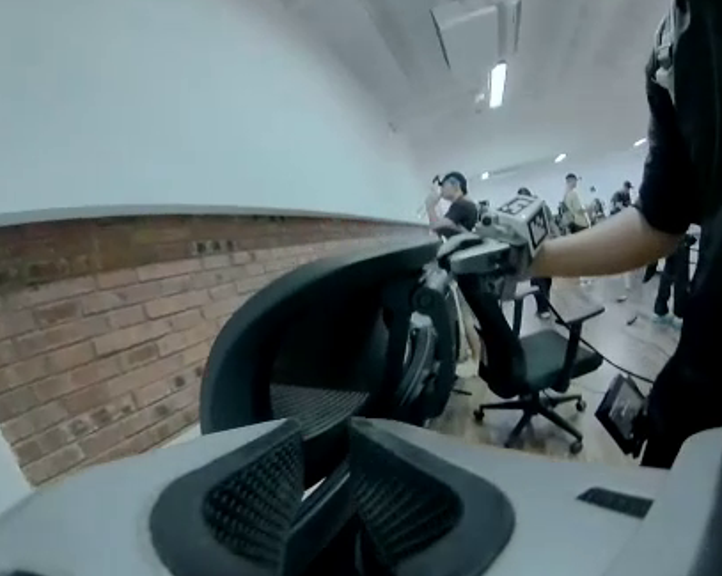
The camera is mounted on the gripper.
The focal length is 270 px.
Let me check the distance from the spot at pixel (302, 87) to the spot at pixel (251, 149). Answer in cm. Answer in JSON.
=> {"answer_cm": 86.8}
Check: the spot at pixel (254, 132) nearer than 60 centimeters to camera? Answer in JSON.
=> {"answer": false}
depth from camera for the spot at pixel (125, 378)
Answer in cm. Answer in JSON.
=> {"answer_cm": 55.0}
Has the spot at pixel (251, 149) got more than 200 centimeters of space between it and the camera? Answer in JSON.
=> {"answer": false}
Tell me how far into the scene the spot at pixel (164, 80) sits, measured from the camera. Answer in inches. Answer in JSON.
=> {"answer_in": 24.6}
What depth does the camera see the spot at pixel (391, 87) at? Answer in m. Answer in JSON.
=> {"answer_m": 3.027}
